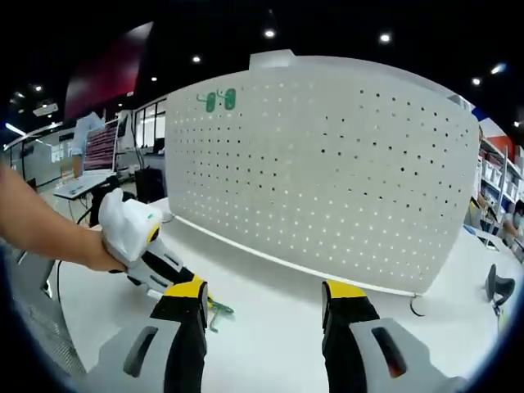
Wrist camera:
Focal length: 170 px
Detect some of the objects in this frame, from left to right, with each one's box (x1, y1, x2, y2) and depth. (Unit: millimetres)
white pegboard: [165, 67, 478, 293], 226 mm
green hook: [209, 298, 234, 333], 224 mm

